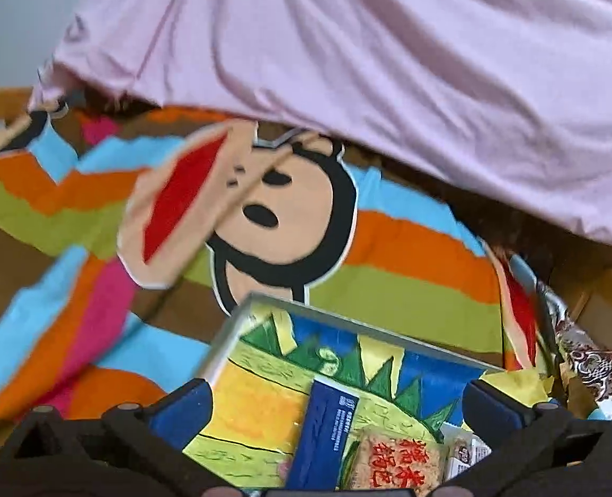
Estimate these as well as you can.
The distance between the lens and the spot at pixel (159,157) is 48.5 cm.
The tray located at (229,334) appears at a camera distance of 36.5 cm.
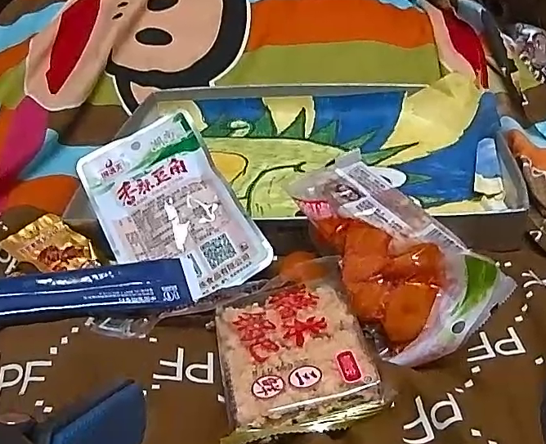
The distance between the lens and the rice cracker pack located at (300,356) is 30.2 cm.
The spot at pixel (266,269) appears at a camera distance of 40.6 cm.
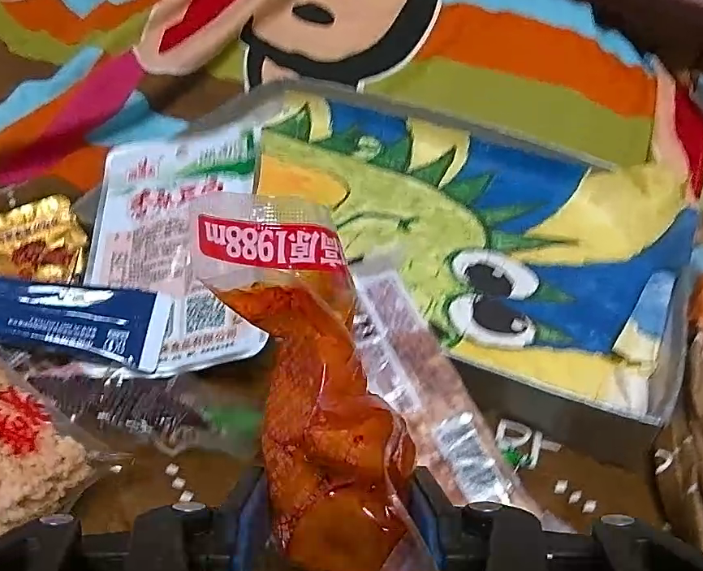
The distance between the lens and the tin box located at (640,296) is 34.8 cm.
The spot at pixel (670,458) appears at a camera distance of 23.9 cm.
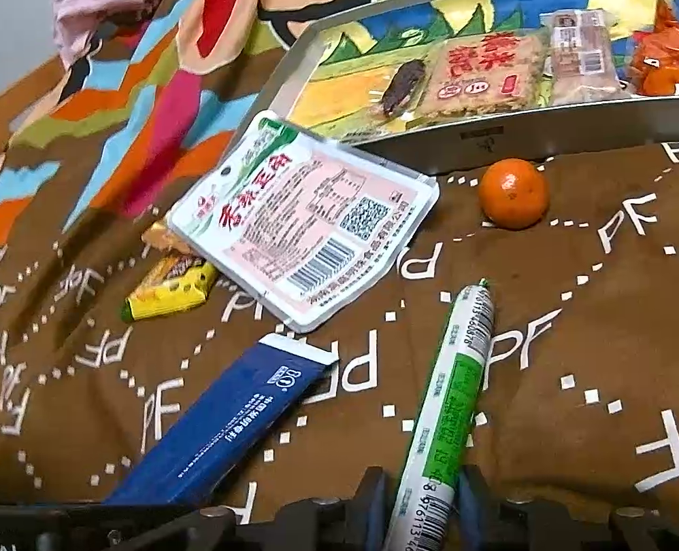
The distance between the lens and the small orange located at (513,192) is 22.4 cm.
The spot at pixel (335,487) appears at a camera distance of 15.9 cm.
